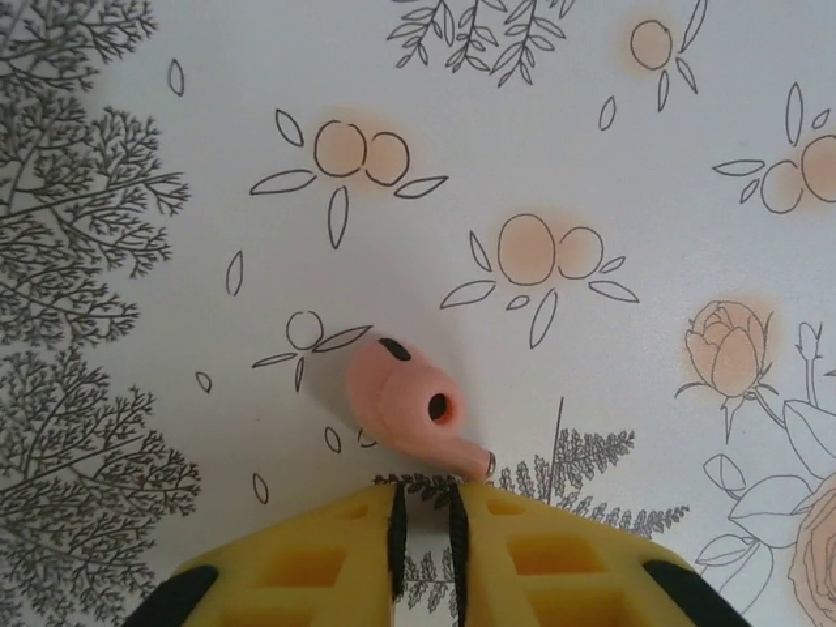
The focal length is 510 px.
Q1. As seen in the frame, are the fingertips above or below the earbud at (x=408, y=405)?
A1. Below.

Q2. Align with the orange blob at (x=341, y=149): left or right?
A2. Left.

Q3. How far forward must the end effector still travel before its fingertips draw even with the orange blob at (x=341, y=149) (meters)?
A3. 0.021 m.

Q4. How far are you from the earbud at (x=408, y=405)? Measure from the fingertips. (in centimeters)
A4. 2.6 cm.

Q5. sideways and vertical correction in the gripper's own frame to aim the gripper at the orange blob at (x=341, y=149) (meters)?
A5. Left by 0.015 m; up by 0.060 m.

